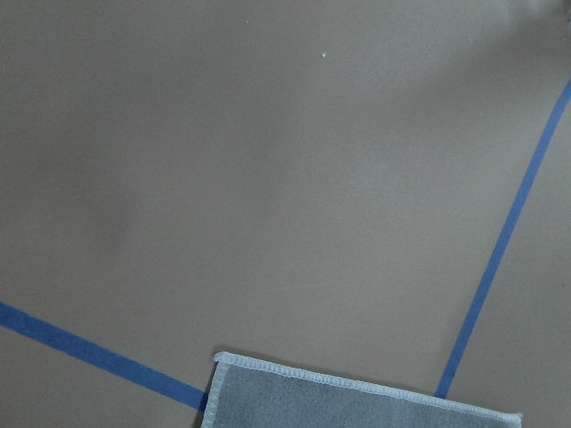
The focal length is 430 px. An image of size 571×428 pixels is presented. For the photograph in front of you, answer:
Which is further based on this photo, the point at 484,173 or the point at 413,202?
the point at 484,173

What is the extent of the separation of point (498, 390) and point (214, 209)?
251 millimetres

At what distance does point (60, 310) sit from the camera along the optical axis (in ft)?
0.719

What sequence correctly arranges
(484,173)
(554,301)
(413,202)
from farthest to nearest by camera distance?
(554,301) → (484,173) → (413,202)

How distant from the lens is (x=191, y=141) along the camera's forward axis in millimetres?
244

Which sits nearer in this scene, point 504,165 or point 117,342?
point 117,342

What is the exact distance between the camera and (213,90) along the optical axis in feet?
0.816

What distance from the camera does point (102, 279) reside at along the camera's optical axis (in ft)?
0.742

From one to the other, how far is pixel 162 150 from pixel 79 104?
48 millimetres

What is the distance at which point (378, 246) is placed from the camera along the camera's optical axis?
28.5cm

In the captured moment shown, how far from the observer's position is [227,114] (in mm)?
251

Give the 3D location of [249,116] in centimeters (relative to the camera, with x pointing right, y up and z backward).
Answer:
(-2.2, 5.9, -25.6)

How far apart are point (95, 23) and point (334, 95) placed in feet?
0.474

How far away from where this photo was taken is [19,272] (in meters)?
0.213

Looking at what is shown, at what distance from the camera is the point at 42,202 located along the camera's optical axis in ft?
0.712

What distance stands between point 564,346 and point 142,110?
1.180 feet

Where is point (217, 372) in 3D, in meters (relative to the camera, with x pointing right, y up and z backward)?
(-0.039, -0.092, -0.246)

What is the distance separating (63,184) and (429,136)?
9.20 inches

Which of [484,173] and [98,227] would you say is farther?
[484,173]

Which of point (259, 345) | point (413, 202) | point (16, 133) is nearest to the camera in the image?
point (16, 133)

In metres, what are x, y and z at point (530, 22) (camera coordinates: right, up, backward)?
(0.193, 0.151, -0.334)

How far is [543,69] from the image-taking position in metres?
0.338

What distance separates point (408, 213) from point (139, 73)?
0.625 ft
